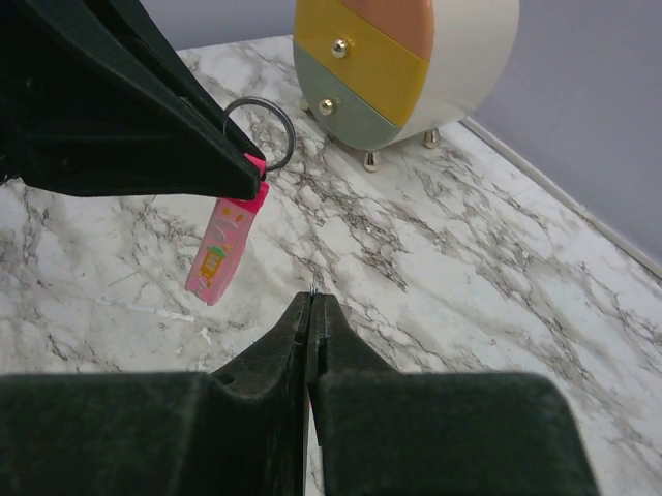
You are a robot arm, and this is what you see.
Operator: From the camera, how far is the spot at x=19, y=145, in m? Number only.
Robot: 0.141
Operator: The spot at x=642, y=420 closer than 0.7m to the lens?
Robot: yes
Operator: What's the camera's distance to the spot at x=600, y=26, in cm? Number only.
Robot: 51.9
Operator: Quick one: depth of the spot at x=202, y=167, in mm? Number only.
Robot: 155
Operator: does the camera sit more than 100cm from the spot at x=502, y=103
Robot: no
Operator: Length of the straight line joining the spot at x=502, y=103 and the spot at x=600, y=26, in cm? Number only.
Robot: 16.6
